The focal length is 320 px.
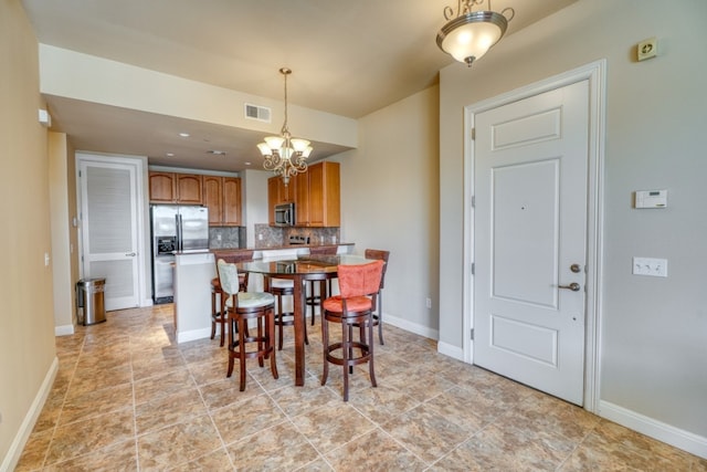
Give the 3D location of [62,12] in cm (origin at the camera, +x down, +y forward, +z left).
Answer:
(-158, 225, 206)

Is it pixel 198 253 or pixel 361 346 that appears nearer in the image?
pixel 361 346

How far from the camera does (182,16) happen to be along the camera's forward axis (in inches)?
90.4

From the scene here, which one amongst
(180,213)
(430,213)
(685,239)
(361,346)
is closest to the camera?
(685,239)

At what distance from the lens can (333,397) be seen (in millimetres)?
2477

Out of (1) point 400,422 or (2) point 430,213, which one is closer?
(1) point 400,422

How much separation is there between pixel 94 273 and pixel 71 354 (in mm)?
1976

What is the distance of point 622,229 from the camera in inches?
81.4

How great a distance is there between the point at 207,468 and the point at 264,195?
211 inches

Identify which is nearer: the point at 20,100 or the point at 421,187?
the point at 20,100

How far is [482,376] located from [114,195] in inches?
224

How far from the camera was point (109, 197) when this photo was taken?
498 cm

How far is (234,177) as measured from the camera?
6.63 meters

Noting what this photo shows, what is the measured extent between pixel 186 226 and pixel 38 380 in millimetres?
3710

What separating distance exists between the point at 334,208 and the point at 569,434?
3803 millimetres

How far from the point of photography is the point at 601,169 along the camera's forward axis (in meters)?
2.14

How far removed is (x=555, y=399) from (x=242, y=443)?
2.25 metres

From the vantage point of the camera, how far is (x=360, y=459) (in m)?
1.82

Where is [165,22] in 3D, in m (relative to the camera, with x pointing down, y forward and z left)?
(-1.59, 2.37, 1.40)

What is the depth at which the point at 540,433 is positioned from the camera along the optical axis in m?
2.03

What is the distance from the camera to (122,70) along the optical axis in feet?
9.66

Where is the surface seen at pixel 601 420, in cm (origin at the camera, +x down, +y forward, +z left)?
(124, 214, -167)

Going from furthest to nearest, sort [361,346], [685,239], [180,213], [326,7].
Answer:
[180,213], [361,346], [326,7], [685,239]
